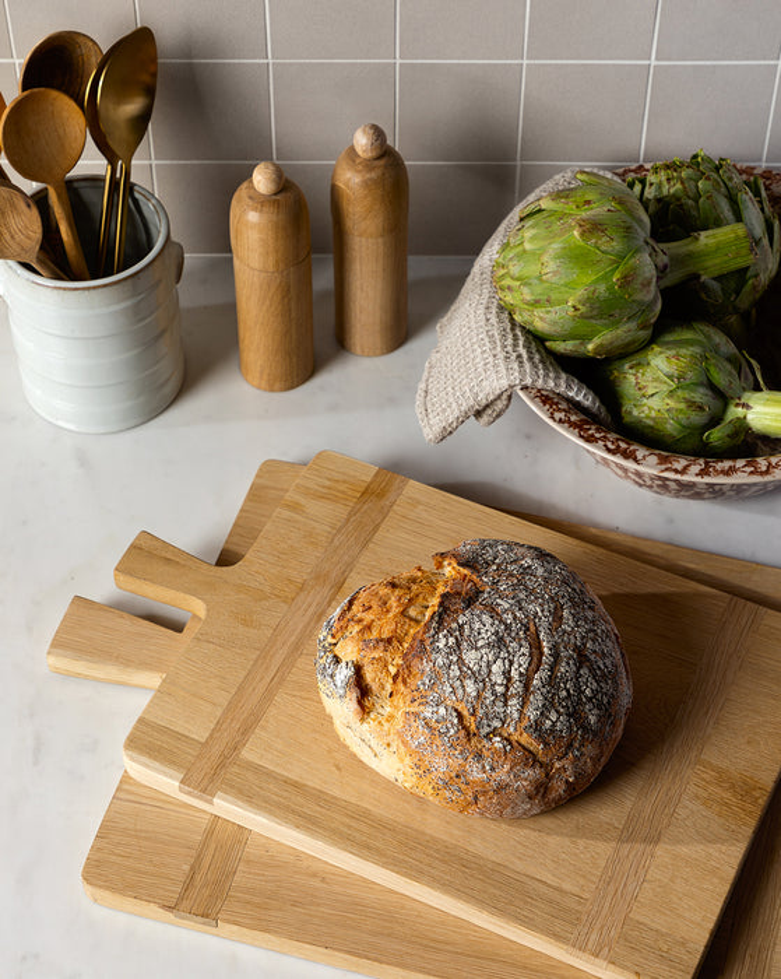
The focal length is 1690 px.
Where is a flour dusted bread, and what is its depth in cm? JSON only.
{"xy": [479, 680], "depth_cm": 101.4}
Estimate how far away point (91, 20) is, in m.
1.276
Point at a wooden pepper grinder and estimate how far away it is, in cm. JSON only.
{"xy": [370, 245], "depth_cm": 126.1}
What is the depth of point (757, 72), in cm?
129.2
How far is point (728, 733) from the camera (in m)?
1.078
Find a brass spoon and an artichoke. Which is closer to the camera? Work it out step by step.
Brass spoon: pixel (126, 111), depth ≈ 122.2 cm
Artichoke: pixel (600, 266), depth ≈ 110.8 cm
Comparison: 110.8 < 122.2
Closer to the camera: artichoke
